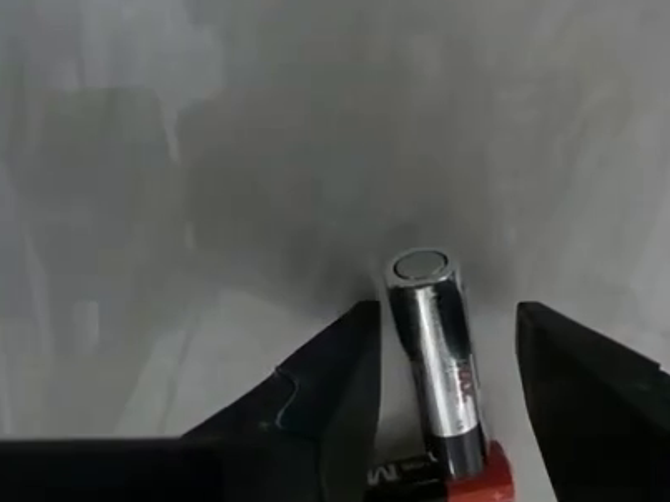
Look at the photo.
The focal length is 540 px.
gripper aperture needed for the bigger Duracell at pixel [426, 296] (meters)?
I'd say 0.012m.
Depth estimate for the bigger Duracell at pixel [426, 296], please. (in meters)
About 0.098m.
